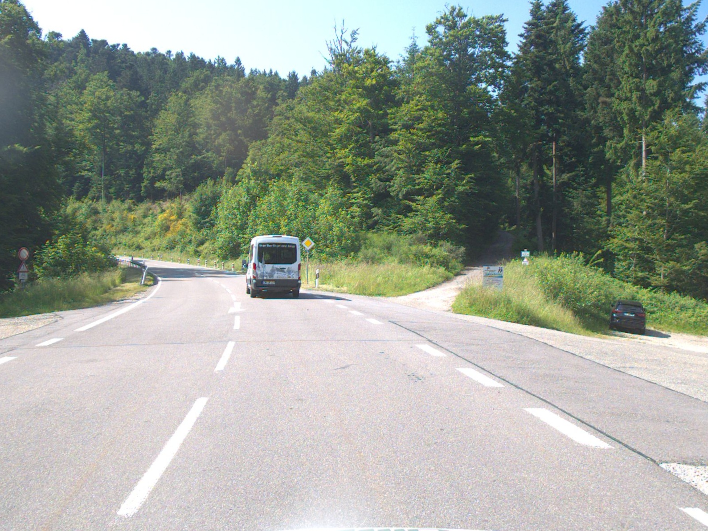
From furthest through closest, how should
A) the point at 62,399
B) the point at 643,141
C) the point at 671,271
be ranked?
the point at 643,141 > the point at 671,271 > the point at 62,399

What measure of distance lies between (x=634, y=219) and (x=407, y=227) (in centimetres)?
2011

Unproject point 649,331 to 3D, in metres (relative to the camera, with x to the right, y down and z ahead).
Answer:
(16.22, 3.43, 39.46)

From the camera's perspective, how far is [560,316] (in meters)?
31.9

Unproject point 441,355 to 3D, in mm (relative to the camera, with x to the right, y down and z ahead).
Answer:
(1439, 1418, 11846)

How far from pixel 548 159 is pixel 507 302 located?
45.2 meters

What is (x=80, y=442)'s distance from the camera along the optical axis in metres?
6.28

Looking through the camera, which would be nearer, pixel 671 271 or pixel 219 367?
pixel 219 367

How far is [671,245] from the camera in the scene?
4993cm

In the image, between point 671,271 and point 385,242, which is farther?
point 385,242

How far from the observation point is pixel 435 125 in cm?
6122

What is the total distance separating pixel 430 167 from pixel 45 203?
39.3 metres

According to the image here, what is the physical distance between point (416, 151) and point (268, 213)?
15.9 metres

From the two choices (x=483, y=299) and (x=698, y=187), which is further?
(x=698, y=187)

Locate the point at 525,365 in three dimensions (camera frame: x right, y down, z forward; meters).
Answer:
(2.60, 1.44, 10.96)

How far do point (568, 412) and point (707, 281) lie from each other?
178 feet

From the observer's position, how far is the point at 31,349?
13340 millimetres

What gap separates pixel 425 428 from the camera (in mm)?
6568

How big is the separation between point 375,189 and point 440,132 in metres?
7.76

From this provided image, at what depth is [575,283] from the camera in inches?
1406

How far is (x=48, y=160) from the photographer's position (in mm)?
66321

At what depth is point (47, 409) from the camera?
778 cm

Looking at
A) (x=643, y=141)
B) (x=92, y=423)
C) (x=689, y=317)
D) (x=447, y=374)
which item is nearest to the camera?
(x=92, y=423)
